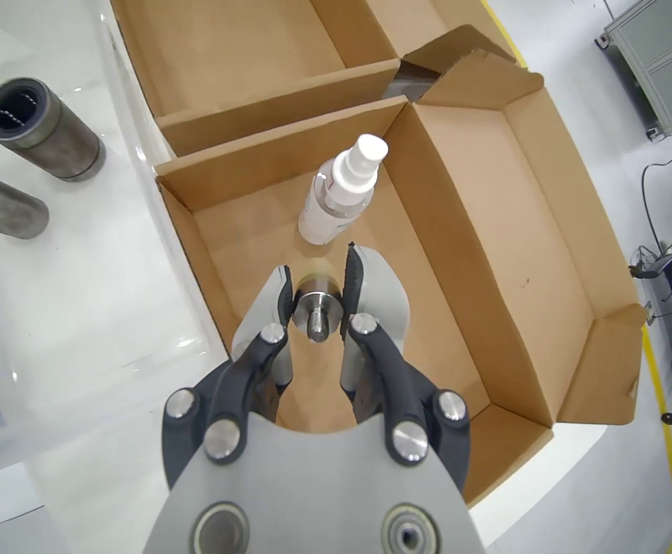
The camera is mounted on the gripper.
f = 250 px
**Question:** Depth reading at the spot at pixel x=297, y=40 in cm?
**Answer:** 26.7 cm

**Question:** How far away does the spot at pixel x=482, y=312 sit from the point where this was shot in cm?
**Answer:** 23.1 cm

**Question:** How far off is the spot at pixel x=559, y=28 from whoever took this picture in cm?
**Answer:** 136.9 cm

**Question:** Would the spot at pixel x=552, y=78 be farther from the viewpoint than the spot at pixel x=418, y=219?
**Answer:** yep

**Question:** Estimate the camera's range to the spot at pixel x=282, y=199. In cm, please.
**Answer:** 24.4 cm

